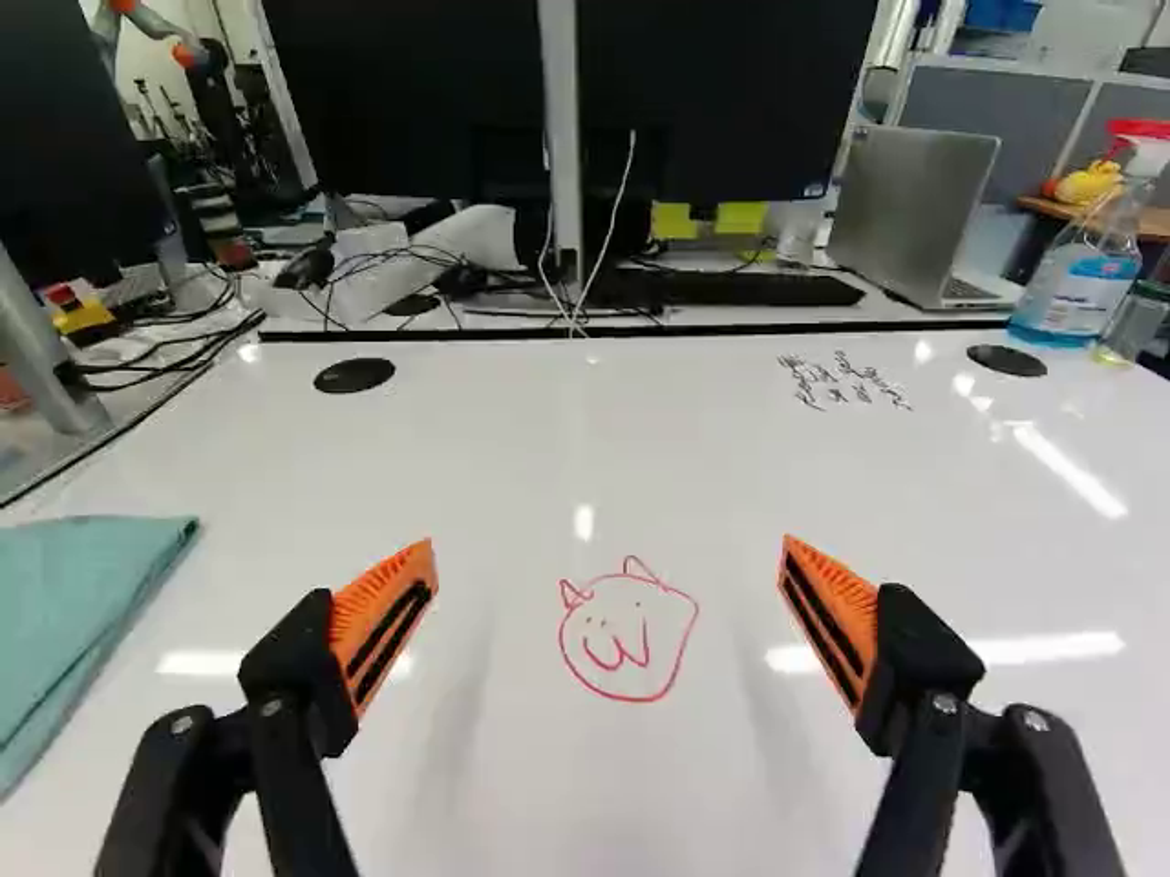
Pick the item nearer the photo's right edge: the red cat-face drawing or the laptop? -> The laptop.
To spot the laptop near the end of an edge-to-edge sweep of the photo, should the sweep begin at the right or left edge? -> Left.
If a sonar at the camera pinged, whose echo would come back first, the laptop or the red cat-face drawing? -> The red cat-face drawing.
